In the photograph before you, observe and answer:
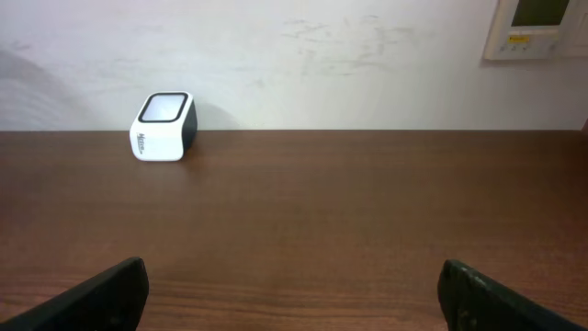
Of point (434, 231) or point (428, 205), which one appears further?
point (428, 205)

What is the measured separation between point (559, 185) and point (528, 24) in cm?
28.6

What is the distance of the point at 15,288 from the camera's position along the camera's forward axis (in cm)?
29.9

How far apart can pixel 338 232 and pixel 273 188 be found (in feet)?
0.42

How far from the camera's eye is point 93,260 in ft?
1.08

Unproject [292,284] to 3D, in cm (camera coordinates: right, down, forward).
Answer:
(0.1, 12.1, 30.1)

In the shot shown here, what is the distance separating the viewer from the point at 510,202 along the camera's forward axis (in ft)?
1.36

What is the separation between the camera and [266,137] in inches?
24.25

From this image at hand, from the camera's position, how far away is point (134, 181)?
1.544 feet

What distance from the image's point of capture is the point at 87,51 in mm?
576

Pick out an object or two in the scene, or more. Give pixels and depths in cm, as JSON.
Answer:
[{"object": "wall panel", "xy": [538, 27], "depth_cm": 52.1}, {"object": "scanner", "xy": [164, 126], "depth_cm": 50.2}]

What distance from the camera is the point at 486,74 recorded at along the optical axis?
1.882ft

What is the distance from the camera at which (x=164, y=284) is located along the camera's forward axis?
301 millimetres

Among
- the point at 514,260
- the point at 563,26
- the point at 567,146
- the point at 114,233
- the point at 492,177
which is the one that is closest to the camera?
the point at 514,260

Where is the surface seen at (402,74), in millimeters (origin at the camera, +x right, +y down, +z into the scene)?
(218, -176, 580)

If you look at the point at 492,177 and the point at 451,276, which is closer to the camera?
the point at 451,276

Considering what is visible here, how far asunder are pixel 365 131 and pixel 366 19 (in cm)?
21.7

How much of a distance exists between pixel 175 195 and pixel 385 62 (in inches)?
17.52
